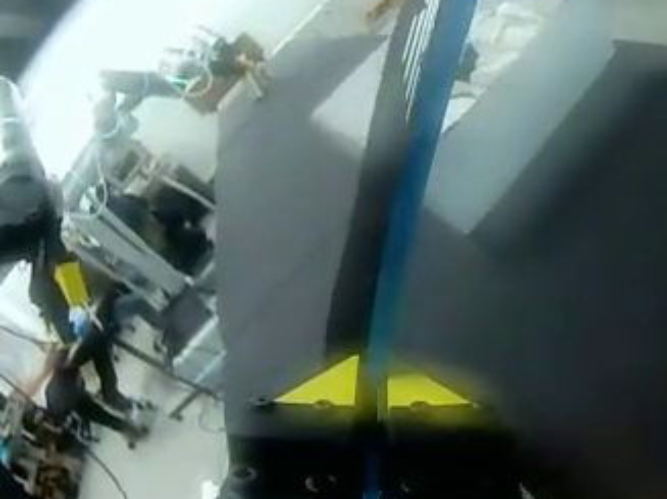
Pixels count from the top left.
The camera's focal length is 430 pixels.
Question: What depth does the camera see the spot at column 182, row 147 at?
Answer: About 4.43m from the camera.

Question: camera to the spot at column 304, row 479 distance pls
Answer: 0.07m from the camera.

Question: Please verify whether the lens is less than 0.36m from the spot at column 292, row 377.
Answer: nope

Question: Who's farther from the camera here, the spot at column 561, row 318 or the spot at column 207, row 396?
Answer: The spot at column 207, row 396 is farther.

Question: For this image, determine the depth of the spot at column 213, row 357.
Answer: 2.02m or so.

